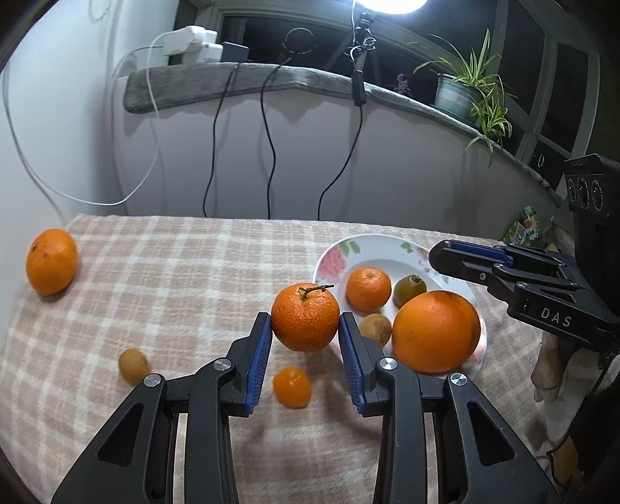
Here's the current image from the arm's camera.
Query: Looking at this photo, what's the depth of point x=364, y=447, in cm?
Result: It's roughly 11.9 cm from the lens.
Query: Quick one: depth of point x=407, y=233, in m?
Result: Roughly 0.325 m from the viewpoint.
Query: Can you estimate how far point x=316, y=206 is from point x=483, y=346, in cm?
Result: About 40.6 cm.
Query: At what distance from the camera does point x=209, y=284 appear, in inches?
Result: Maybe 7.9 in.
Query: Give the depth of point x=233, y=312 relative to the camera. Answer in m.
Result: About 0.186 m.
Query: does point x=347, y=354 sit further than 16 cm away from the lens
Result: nope
